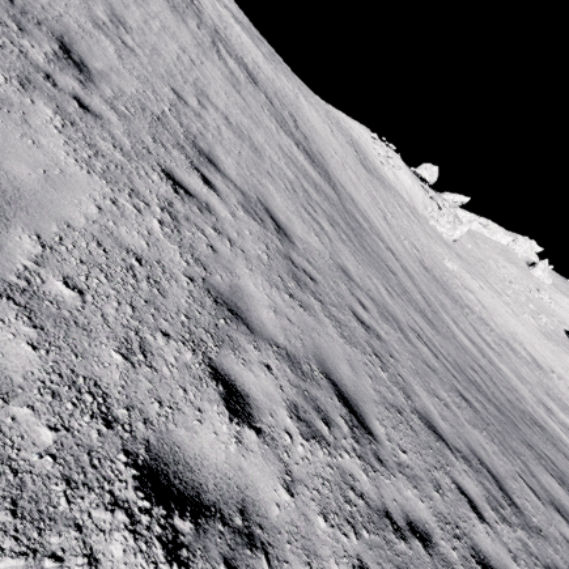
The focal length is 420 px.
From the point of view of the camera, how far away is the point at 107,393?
2.40 m

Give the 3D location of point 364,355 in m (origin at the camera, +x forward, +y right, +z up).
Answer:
(6.43, 1.21, -1.07)

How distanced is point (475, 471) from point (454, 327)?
1455 cm

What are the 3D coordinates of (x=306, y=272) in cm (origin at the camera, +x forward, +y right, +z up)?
(718, 37, 21)

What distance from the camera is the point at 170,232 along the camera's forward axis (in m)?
4.37

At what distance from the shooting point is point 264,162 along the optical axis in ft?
35.6

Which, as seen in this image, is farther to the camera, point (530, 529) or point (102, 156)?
point (530, 529)

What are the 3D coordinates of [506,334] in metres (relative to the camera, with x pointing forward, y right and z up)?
(35.58, 18.45, -4.11)

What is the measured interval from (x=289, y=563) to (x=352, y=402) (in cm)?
248

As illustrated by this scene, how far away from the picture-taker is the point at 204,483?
248 centimetres

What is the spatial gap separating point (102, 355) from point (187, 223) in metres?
2.56

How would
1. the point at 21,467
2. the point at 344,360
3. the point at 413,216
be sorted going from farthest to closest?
the point at 413,216 > the point at 344,360 > the point at 21,467

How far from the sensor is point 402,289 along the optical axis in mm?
14939

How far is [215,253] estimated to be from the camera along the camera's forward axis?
4.85 m

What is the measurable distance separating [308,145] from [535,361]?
28.0 metres

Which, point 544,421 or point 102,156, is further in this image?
point 544,421

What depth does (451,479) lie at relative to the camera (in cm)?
560

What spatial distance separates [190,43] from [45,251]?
12.6 m

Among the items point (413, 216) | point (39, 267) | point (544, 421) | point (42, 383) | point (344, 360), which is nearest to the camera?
point (42, 383)

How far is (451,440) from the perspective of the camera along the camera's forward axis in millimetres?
6839

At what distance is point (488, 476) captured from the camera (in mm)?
6942

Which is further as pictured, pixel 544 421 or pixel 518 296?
pixel 518 296

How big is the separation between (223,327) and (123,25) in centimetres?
825
